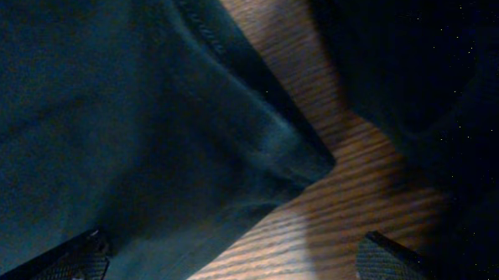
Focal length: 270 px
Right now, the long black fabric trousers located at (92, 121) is 7.1cm from the gripper tips.
